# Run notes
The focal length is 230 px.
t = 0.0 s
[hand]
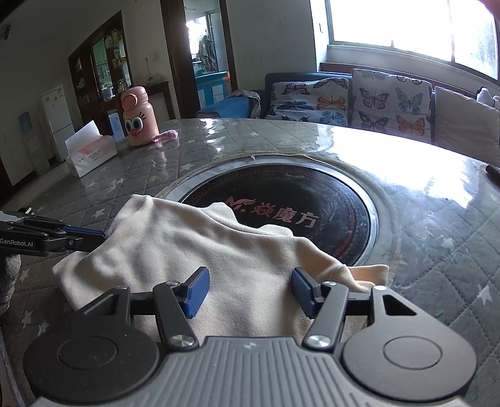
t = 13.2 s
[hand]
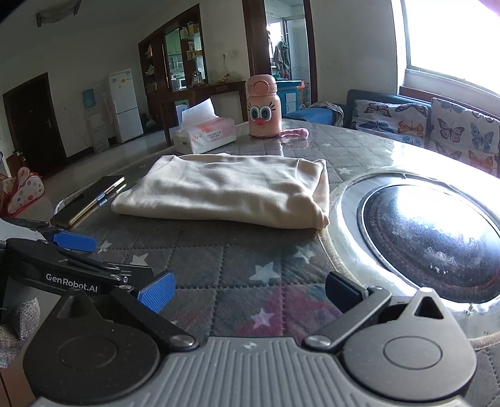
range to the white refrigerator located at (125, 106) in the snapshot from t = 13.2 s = 142.4 inches
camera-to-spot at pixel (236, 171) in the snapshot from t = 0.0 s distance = 14.0 inches
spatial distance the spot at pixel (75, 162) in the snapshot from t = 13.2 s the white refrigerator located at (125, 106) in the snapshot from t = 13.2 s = 59.7 inches
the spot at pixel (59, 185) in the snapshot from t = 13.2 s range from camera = 108.9 inches
